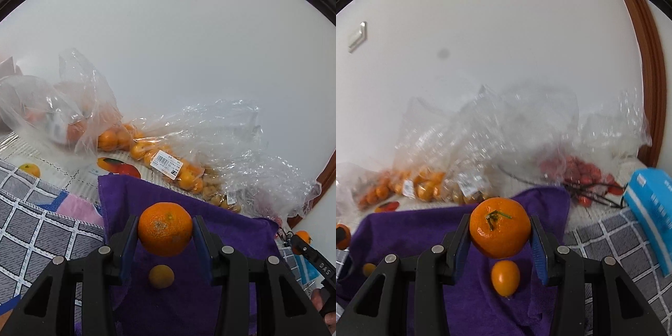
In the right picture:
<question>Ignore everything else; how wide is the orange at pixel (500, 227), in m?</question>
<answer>0.039 m</answer>
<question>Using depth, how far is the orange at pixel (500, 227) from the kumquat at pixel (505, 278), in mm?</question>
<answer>89 mm</answer>
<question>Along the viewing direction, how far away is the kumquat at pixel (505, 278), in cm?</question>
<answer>14.2 cm</answer>
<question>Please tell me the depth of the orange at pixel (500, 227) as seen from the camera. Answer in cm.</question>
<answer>9.2 cm</answer>
